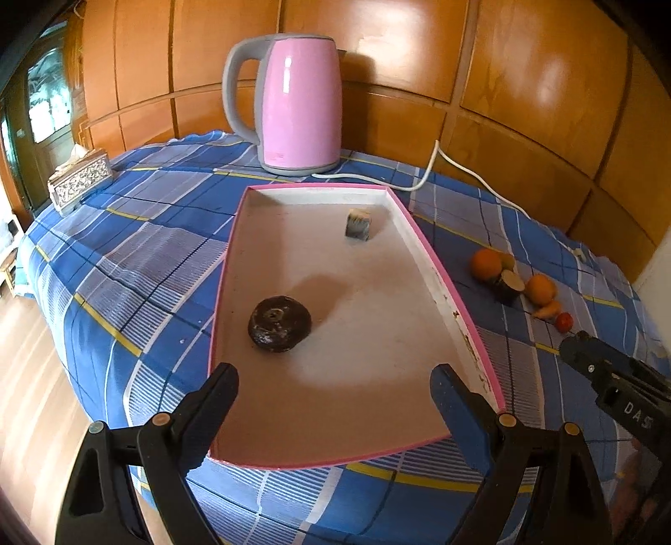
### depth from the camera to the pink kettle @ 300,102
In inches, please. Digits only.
12

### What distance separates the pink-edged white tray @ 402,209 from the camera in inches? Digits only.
11

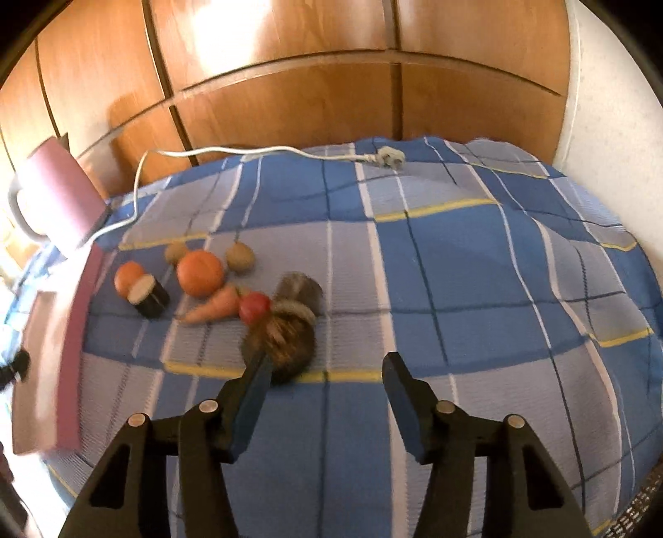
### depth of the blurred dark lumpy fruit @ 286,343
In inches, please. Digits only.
6

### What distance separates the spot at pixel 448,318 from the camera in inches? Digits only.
7

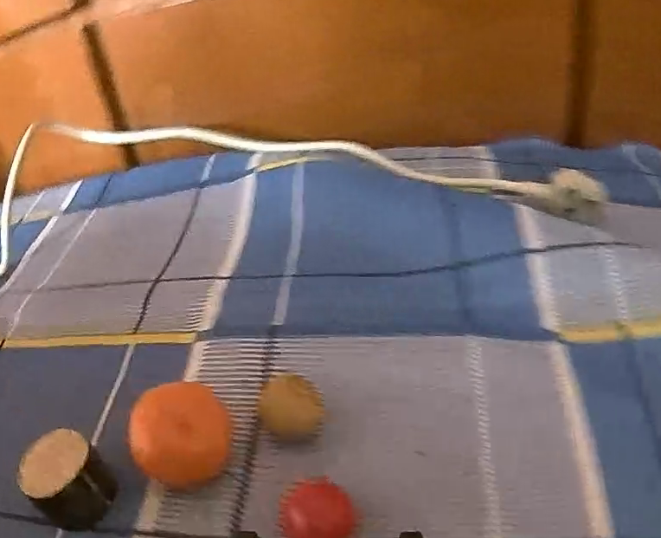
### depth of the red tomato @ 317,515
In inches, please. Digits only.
6

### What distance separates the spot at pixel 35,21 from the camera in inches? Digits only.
15

